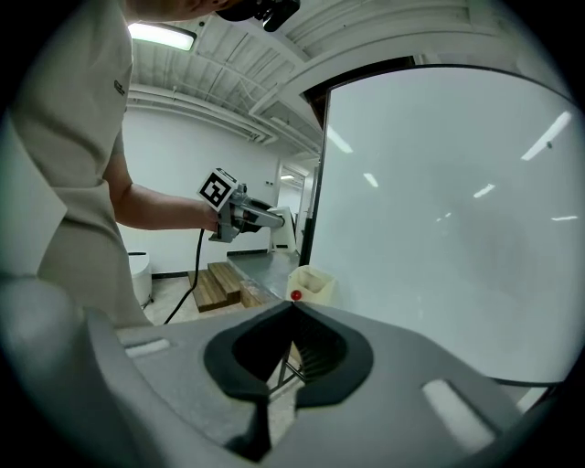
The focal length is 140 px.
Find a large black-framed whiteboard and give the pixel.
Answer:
(457, 228)

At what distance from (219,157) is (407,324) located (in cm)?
277.0

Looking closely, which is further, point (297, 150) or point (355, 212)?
point (297, 150)

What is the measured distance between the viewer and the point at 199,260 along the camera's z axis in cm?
205.7

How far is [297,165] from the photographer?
327.6 cm

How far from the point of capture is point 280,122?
1.832 m

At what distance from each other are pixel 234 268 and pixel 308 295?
205.1 centimetres

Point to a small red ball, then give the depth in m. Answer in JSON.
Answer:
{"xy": [297, 295], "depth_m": 0.368}

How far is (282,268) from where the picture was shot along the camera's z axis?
7.476ft

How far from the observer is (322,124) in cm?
159.7

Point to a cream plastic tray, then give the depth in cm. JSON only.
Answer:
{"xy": [314, 280], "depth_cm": 40.4}

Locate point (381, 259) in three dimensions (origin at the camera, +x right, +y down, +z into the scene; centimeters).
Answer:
(23.5, 7.0, 32.4)

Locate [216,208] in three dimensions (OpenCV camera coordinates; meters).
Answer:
(-0.153, -0.048, 0.256)

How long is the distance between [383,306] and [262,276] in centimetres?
174.7

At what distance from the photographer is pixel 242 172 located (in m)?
2.359

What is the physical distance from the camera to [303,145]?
8.265 feet

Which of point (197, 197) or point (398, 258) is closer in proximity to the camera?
point (398, 258)

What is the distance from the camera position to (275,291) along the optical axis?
1531 mm

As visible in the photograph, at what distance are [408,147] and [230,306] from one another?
1.973 m

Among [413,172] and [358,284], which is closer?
[413,172]
